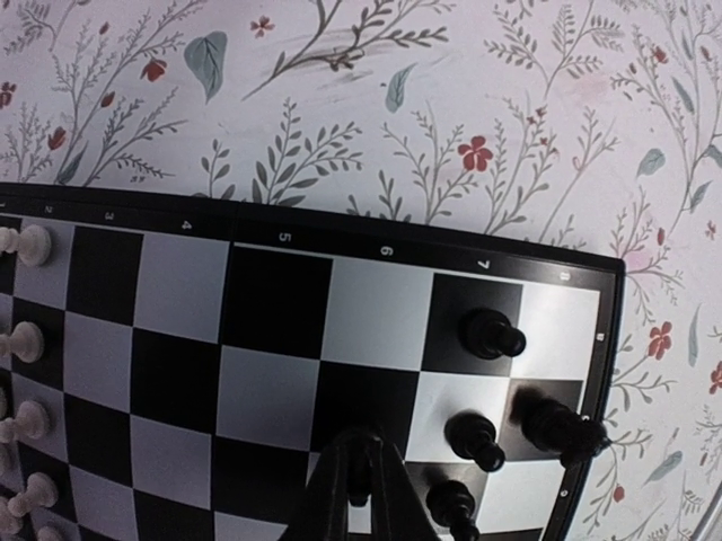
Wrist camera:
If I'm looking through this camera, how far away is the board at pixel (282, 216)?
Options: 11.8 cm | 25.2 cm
11.8 cm
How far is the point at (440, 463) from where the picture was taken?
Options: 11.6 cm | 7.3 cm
11.6 cm
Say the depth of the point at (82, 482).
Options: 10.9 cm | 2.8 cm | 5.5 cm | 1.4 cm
10.9 cm
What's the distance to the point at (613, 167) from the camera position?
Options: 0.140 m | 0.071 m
0.140 m
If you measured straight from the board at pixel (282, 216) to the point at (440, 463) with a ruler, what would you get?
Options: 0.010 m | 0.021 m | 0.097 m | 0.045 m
0.097 m
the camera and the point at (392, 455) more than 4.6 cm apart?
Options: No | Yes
Yes
